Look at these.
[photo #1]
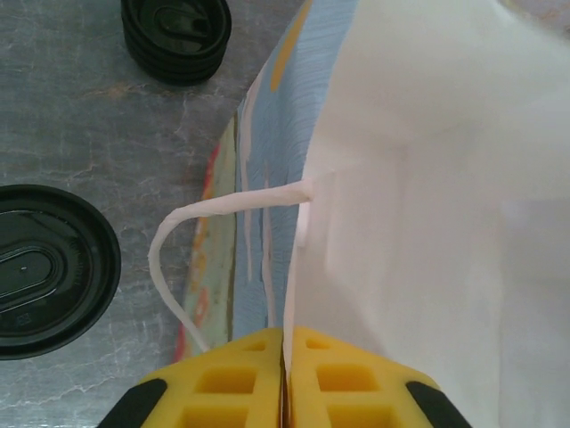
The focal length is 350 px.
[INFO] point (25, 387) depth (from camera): 26 cm
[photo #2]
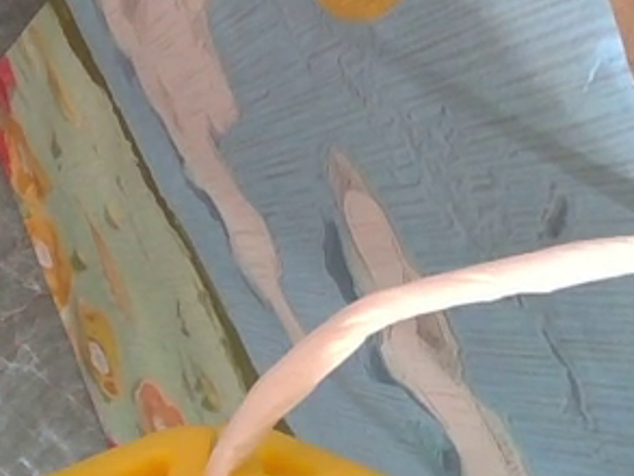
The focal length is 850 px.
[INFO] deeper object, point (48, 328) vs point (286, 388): Point (48, 328)
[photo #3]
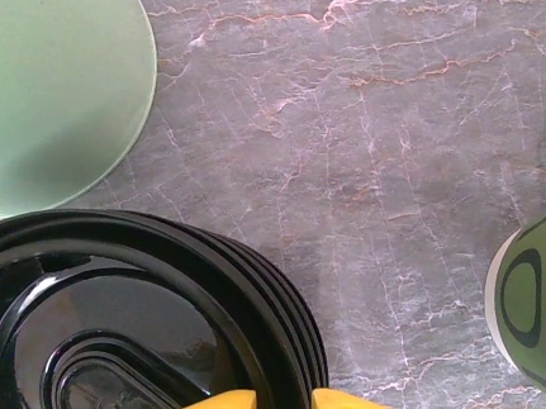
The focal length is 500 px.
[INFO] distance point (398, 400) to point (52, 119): 14 cm
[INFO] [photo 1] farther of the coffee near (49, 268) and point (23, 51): Point (23, 51)
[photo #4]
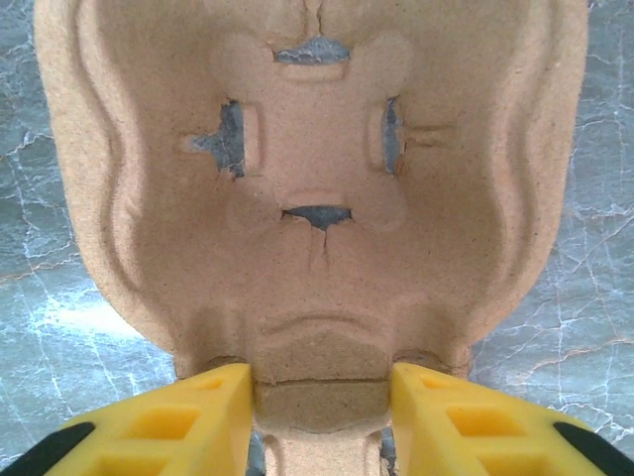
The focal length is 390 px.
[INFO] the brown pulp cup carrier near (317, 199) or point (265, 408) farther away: The brown pulp cup carrier near (317, 199)
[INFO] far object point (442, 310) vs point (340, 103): Point (340, 103)
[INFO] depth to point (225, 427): 7 cm
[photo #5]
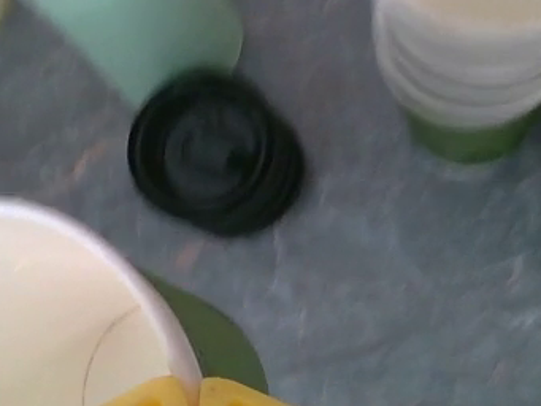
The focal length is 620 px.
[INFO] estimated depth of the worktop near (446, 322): 36 cm
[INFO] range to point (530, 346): 35 cm
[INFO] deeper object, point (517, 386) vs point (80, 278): Point (517, 386)
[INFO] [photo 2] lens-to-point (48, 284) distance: 32 cm
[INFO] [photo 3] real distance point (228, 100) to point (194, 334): 9 cm
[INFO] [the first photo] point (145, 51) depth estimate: 29 cm
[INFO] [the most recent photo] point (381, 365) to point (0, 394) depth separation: 22 cm
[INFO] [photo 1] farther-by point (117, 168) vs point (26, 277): 13 cm
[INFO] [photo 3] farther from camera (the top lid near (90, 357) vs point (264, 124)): Point (264, 124)
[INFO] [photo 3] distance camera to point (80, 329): 12 cm
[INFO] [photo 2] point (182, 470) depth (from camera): 8 cm
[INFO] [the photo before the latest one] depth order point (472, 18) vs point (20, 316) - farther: Point (20, 316)
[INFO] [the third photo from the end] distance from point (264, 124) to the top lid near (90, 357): 10 cm
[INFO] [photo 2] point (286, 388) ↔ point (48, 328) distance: 25 cm
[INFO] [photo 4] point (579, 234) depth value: 13 cm
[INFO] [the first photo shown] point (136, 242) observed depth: 31 cm
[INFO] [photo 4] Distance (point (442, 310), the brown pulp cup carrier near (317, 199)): 5 cm
